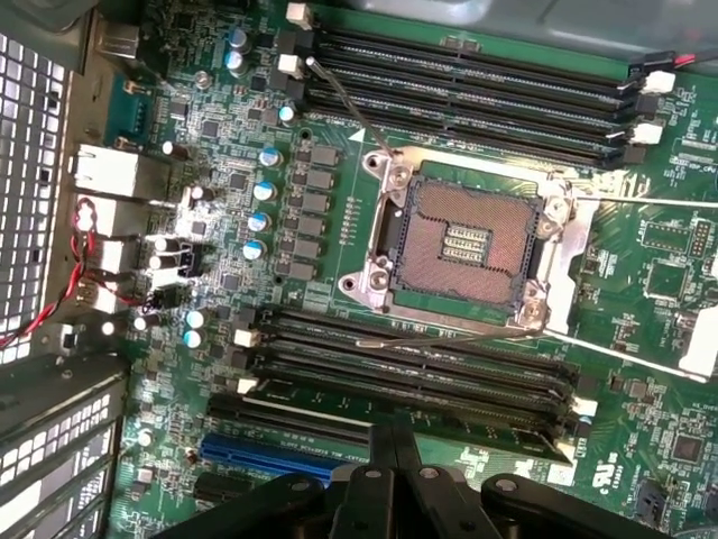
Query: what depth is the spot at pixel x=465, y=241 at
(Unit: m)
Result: About 0.199 metres.
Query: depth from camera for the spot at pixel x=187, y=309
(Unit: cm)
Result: Somewhere near 20.8 centimetres.
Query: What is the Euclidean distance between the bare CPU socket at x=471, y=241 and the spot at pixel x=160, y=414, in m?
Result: ~0.169 metres
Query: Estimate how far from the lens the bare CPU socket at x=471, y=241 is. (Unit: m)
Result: 0.199 metres, roughly.
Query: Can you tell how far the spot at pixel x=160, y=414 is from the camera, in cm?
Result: That's 21.3 centimetres.
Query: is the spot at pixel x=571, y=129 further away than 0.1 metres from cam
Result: Yep.
